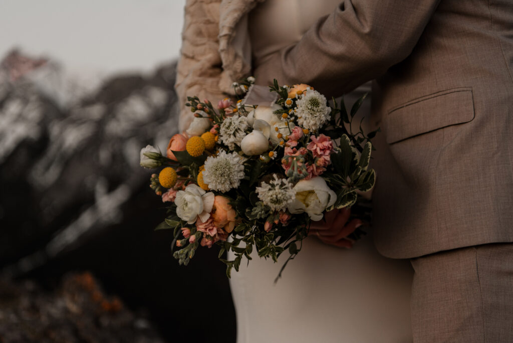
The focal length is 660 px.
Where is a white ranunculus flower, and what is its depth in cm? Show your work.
Position in the image: (312, 197)
Edge pixels: (288, 209), (329, 189)
Span in the image = sqrt((329 - 288)^2 + (209 - 189)^2) = 46 px
Physical span: about 6.5 cm
Depth = focal length * physical span / span in the image = 660 * 6.5 / 46 = 93.3 cm
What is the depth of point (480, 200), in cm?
100.2
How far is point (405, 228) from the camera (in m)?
1.11
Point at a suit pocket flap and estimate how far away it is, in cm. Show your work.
Position in the image: (430, 113)
Edge pixels: (387, 129), (473, 100)
Span in the image = sqrt((473 - 387)^2 + (129 - 100)^2) = 91 px
Physical span: about 14.8 cm
Depth = focal length * physical span / span in the image = 660 * 14.8 / 91 = 107.3 cm
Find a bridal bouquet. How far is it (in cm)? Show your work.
Position in the image: (259, 171)
Edge pixels: (157, 227), (374, 132)
Span in the image = sqrt((374 - 157)^2 + (227 - 132)^2) = 237 px
Physical span: about 34.6 cm
Depth = focal length * physical span / span in the image = 660 * 34.6 / 237 = 96.4 cm
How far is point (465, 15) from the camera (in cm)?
106.5
